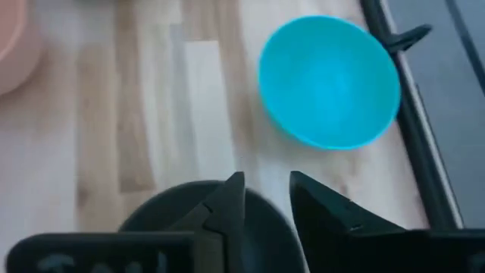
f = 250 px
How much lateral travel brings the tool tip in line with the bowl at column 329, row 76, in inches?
3.8 in to the right
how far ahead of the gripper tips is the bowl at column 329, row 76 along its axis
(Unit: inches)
8.5 in
